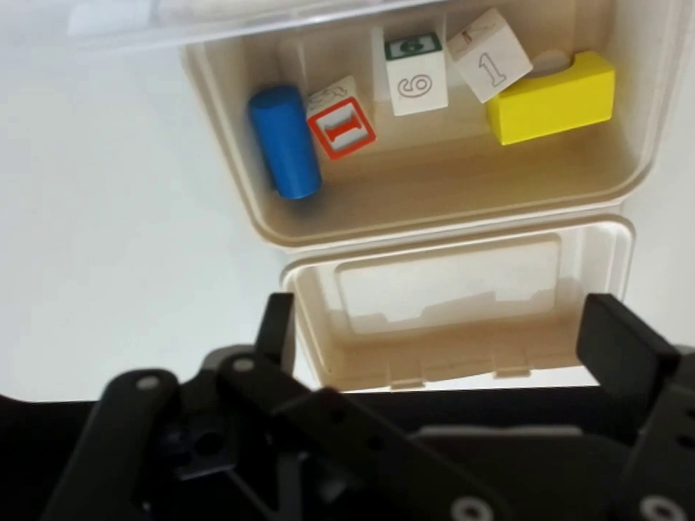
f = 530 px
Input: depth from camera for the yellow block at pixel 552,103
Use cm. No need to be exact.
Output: about 27cm
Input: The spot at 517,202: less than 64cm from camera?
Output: yes
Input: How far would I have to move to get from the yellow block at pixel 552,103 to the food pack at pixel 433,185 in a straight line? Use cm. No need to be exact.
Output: about 8cm
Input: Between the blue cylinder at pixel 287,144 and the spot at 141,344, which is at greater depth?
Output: the spot at 141,344
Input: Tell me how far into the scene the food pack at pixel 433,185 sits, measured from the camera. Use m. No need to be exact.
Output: about 0.32m
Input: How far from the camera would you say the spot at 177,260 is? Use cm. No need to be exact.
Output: about 39cm
